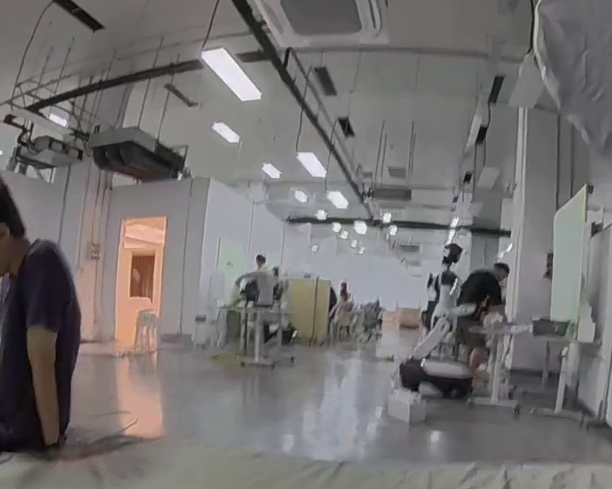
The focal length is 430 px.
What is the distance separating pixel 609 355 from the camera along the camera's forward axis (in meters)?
2.742

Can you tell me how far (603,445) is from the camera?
219.6 cm

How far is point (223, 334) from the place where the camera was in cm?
674.0

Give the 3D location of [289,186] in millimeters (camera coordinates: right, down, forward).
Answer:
(-322, -1081, 8094)

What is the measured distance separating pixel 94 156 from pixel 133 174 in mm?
824

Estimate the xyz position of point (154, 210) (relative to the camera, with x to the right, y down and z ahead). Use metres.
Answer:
(-2.681, -0.707, 7.576)

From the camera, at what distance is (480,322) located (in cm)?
411.9

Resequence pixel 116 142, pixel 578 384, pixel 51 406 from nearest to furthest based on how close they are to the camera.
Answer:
pixel 51 406 → pixel 578 384 → pixel 116 142

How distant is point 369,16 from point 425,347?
3035mm

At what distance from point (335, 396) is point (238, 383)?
114.1 cm

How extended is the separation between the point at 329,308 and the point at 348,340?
2.017ft

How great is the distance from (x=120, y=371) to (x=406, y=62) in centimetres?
589.3

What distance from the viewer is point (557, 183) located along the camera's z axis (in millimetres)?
5359

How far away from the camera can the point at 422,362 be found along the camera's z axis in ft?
12.492

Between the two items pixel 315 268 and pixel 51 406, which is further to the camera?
pixel 315 268

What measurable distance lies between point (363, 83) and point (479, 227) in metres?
3.099

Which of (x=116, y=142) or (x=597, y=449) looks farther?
(x=116, y=142)

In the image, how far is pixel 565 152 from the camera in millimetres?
5407

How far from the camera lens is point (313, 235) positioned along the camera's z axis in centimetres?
756.5

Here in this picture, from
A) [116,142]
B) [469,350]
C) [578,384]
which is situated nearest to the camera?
[578,384]

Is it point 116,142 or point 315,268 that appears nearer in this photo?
point 116,142

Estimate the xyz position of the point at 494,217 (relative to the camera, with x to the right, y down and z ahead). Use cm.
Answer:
(305.1, -56.2, 673.1)

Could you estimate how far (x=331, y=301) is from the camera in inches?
273.50
